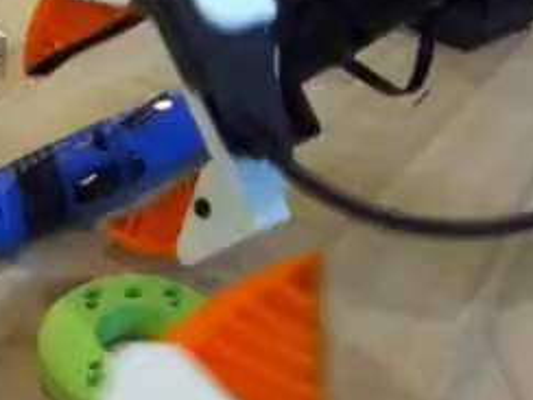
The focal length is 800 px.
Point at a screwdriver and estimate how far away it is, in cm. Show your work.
Pixel: (84, 173)
Edge pixels: (60, 137), (97, 219)
Span in pixels = √((97 − 60)² + (219 − 137)²) = 90 px
True span ≈ 5.1 cm
Distance = focal length × true span / span in pixels = 800 × 5.1 / 90 = 45.3 cm
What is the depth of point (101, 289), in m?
0.389
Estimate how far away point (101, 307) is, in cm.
37.9
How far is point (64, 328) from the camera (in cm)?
36.4
